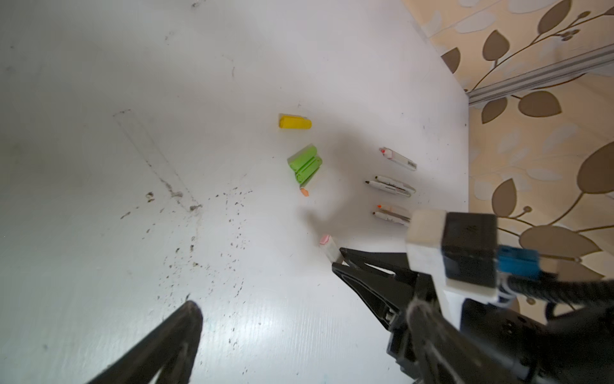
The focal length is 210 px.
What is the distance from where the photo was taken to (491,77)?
66.3 centimetres

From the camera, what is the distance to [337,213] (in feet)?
0.97

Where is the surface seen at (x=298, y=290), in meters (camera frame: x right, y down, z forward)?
(-0.009, 0.108, 0.250)

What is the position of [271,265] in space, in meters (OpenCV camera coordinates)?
(-0.037, 0.073, 0.229)

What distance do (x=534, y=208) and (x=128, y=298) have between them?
0.89m

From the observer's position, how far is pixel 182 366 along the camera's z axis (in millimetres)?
82

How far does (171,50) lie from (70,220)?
14.0 cm

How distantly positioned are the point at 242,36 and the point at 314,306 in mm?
293

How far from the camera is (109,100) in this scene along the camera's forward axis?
0.15m

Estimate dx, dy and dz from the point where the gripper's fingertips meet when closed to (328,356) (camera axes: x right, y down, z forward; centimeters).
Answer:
(3.0, 14.7, 18.1)

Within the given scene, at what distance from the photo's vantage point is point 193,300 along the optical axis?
0.18m

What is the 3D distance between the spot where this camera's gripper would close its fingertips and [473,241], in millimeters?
98

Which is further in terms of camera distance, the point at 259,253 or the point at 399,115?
the point at 399,115

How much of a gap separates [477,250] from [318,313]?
0.676 feet

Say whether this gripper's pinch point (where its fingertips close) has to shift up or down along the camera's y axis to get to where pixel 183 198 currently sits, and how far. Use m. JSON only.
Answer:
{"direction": "up", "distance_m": 0.045}

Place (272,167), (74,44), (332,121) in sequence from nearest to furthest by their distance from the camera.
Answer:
(74,44), (272,167), (332,121)

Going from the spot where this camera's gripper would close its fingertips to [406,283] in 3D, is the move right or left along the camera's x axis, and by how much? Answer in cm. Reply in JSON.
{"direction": "right", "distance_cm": 9.3}

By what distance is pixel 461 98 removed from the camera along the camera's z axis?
2.165ft

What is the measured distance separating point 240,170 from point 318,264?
146mm

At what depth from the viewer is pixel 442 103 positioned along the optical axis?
564 millimetres

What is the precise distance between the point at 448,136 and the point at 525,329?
529 mm

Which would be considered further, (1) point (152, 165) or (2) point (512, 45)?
(2) point (512, 45)

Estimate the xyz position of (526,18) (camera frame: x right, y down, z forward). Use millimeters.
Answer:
(504, -370, 488)

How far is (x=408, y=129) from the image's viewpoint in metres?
0.44

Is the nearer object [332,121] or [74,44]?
[74,44]

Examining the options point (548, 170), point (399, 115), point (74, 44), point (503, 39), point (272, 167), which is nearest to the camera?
point (74, 44)

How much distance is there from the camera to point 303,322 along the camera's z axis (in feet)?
0.83
